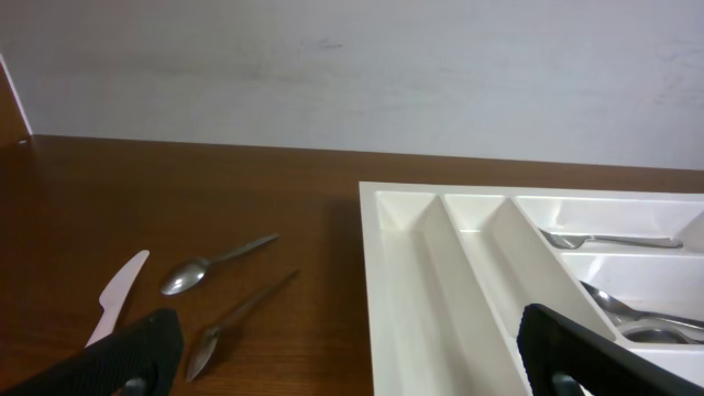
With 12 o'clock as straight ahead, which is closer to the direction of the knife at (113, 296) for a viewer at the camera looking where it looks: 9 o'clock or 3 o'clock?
9 o'clock

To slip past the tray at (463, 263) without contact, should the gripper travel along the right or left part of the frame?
Left

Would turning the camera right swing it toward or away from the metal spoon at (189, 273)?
Away from

